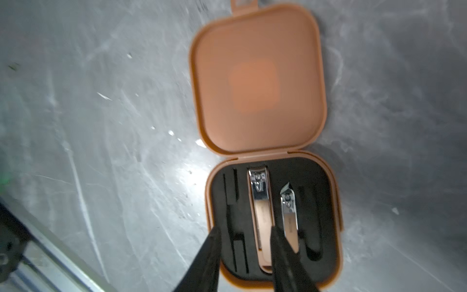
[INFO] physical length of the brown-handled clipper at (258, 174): 9 cm.
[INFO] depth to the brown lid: 14 cm.
